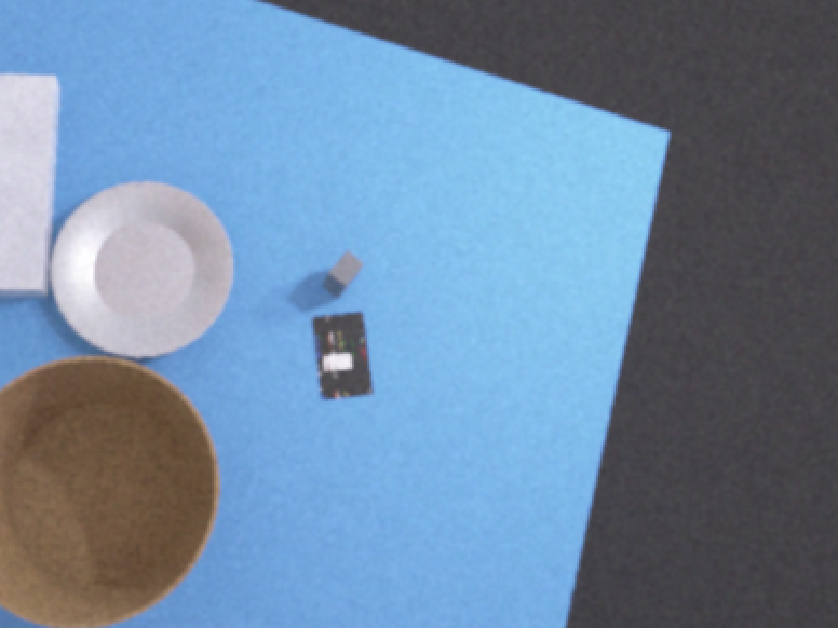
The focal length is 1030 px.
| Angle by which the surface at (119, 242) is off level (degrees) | 1 |
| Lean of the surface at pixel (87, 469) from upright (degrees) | 90 |
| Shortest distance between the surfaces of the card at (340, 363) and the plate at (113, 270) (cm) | 9 |
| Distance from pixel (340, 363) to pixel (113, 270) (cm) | 25 |
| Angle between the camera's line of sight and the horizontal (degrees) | 75 |
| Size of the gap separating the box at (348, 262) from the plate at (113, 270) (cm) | 9 |
